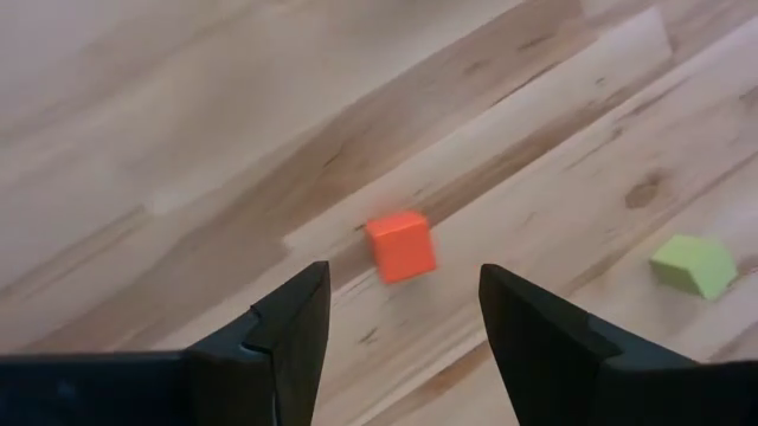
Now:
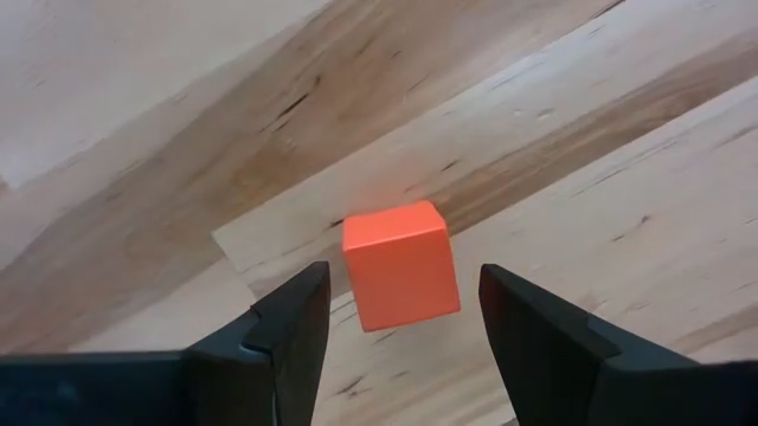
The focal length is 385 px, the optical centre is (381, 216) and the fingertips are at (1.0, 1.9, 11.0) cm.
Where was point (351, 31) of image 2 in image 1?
[364, 117]
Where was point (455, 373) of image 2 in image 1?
[438, 318]
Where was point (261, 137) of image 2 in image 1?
[311, 180]
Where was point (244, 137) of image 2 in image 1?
[302, 180]
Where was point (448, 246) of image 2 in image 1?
[428, 234]
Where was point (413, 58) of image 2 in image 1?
[401, 128]
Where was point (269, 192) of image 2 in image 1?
[317, 211]
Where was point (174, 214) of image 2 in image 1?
[259, 229]
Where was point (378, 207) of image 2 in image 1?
[383, 216]
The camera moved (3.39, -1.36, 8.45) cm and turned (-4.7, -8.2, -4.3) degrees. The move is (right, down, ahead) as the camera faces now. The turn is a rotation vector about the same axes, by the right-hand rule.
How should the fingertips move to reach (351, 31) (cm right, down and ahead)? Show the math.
Same point in image 1: (364, 117)
Lens distortion: small
With the camera's turn undone = (364, 117) rotated by (4.7, 8.2, 4.3) degrees = (428, 83)
Parallax in x = 428 − 351 = 77 px
Pixels from centre = 428 − 381 = 47 px
Depth = (focal length × move right − pixels from centre × move ahead) / parallax = (385 × 3.39 − 47 × 8.45) / 77 = (1305.15 − 397.15) / 77 = 908 / 77 = 11.8 cm
Right of the camera = (x − centre x) × depth / focal length = (351 − 381) × 11.8 / 385 = -0.9 cm
Down from the camera = (y − centre y) × depth / focal length = (31 − 216) × 11.8 / 385 = -5.7 cm
From the fingertips = (right, down, depth) − fingertips = (-0.9, -5.7, 11.8) − (1.0, 1.9, 11.0) = (-1.9, -7.6, 0.8) cm
If I closed now, would that point be between the fingertips? no
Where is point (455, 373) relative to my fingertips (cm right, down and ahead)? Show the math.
Same point in image 1: (438, 318)
Lens distortion: small
With the camera's turn undone = (438, 318) rotated by (4.7, 8.2, 4.3) degrees = (487, 293)
Parallax in y = 293 − 373 = -80 px
Pixels from centre = 293 − 216 = 77 px
Depth = (focal length × move down − pixels from centre × move ahead) / parallax = (385 × (-1.36) − 77 × 8.45) / (-80) = (-523.6 − 650.65) / (-80) = -1174.25 / (-80) = 14.7 cm
Right of the camera = (x − centre x) × depth / focal length = (455 − 381) × 14.7 / 385 = 2.8 cm
Down from the camera = (y − centre y) × depth / focal length = (373 − 216) × 14.7 / 385 = 6.0 cm
From the fingertips = (right, down, depth) − fingertips = (2.8, 6.0, 14.7) − (1.0, 1.9, 11.0) = (1.8, 4.1, 3.7) cm
If I closed now, would that point be between the fingertips? no
